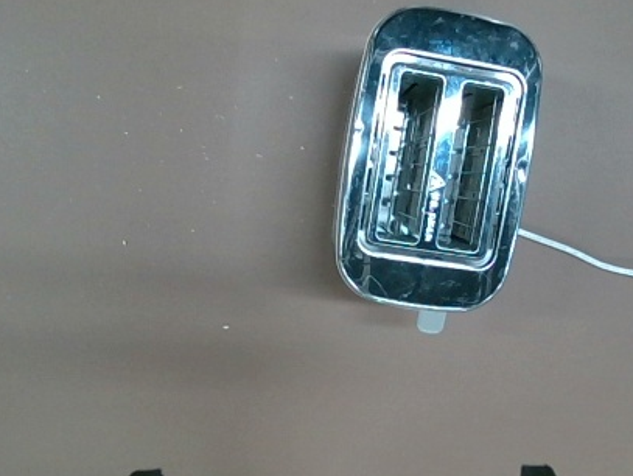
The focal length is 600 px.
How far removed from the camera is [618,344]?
0.685 m

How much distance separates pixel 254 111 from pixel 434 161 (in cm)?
25.0

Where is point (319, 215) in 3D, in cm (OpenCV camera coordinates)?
(0.5, -2.5, 67.4)

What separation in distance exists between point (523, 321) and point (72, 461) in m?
0.542

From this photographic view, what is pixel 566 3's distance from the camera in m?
0.646

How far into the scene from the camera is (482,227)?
49.9 centimetres

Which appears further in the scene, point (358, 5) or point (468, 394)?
point (468, 394)

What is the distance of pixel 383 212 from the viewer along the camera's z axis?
1.658 ft

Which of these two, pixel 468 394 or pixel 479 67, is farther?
pixel 468 394

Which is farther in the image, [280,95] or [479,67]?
[280,95]

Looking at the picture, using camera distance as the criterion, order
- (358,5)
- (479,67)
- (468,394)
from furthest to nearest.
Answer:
(468,394) > (358,5) > (479,67)

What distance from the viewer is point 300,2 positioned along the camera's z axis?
651 millimetres

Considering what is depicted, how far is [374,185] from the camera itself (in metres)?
0.491

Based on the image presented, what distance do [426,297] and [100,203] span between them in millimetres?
378

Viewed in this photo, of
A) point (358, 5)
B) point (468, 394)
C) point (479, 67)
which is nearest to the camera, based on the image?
point (479, 67)

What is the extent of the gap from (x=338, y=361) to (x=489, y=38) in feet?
1.274

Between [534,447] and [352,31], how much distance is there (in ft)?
1.734

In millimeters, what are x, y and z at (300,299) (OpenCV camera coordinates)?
(-16, 70, 684)

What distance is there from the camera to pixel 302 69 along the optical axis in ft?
2.159

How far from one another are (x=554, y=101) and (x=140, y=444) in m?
0.609

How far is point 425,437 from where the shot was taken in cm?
69.8

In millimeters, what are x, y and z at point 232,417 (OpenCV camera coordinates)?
(-95, 207, 698)

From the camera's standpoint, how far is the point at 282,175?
670 mm
